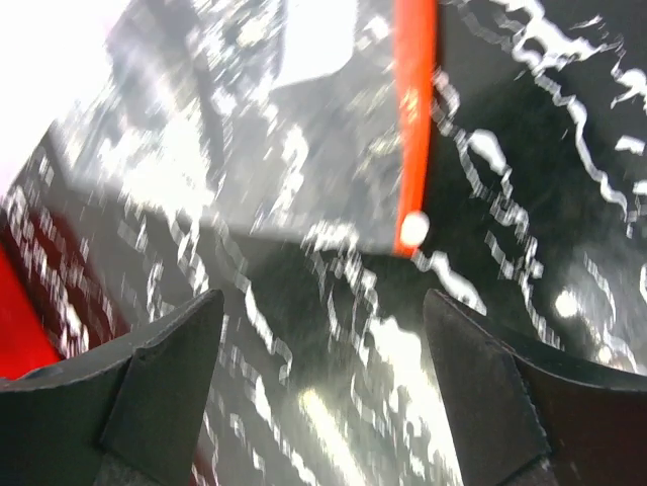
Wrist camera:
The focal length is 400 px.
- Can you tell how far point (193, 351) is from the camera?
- 0.115 m.
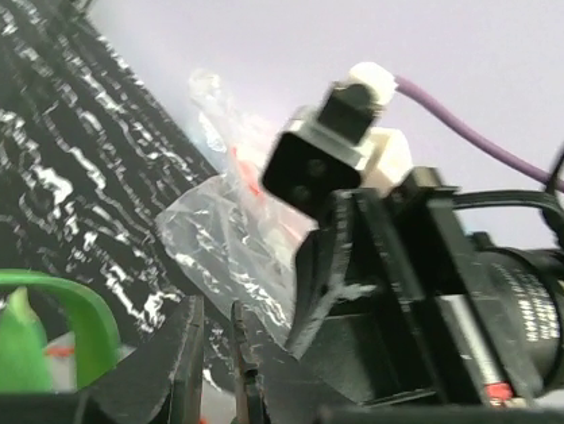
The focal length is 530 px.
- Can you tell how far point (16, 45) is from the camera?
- 0.553 m.
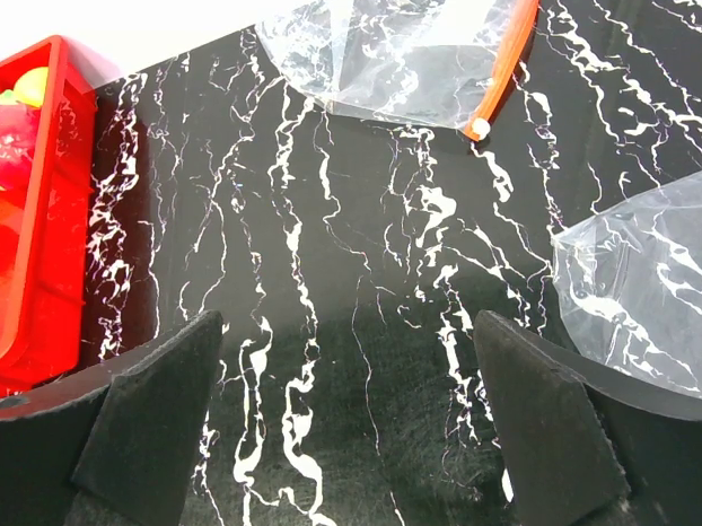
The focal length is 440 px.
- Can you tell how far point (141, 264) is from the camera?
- 0.426 m.
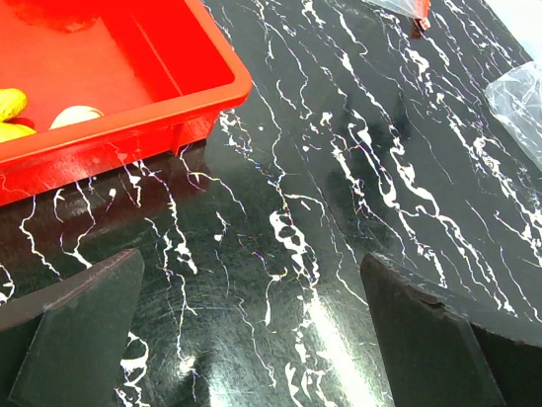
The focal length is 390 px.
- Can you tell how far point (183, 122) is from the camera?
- 0.285 m.
